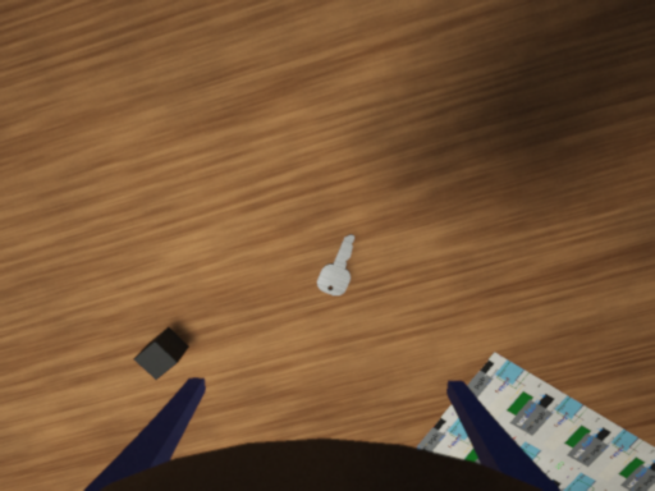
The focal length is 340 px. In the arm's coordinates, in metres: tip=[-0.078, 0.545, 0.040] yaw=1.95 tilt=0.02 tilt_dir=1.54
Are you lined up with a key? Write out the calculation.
Key: pixel (337, 270)
Going straight down, the gripper lands at: (324, 264)
Gap right in the image ~ 0.008 m
Gap up in the image ~ -0.003 m
Image right, in the arm's axes = (cos(yaw), sin(yaw)) = (cos(1.95), sin(1.95)) = (-0.370, 0.929)
Image up, in the arm's axes = (-sin(yaw), cos(yaw)) = (-0.929, -0.370)
Move = gap right * image right + gap up * image up = 0.008 * (-0.370, 0.929) + (-0.003) * (-0.929, -0.370) = (0.000, 0.009) m
Target = tip + move = (-0.078, 0.545) + (0.000, 0.009) = (-0.078, 0.554) m
Length of the move = sqrt(0.000**2 + 0.009**2) = 0.009 m
Lined up (within 0.02 m)? 0.009 < 0.02, so yes
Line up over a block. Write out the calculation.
Block: pixel (161, 353)
Going straight down, the gripper lands at: (324, 264)
Gap right in the image ~ -0.102 m
Gap up in the image ~ -0.053 m
Image right, in the arm's axes = (cos(yaw), sin(yaw)) = (cos(1.95), sin(1.95)) = (-0.370, 0.929)
Image up, in the arm's axes = (-sin(yaw), cos(yaw)) = (-0.929, -0.370)
Move = gap right * image right + gap up * image up = -0.102 * (-0.370, 0.929) + (-0.053) * (-0.929, -0.370) = (0.087, -0.075) m
Target = tip + move = (-0.078, 0.545) + (0.087, -0.075) = (0.009, 0.470) m
Length of the move = sqrt(0.087**2 + (-0.075)**2) = 0.115 m
Already lined up (within 0.02 m)? 0.115 >= 0.02, so no
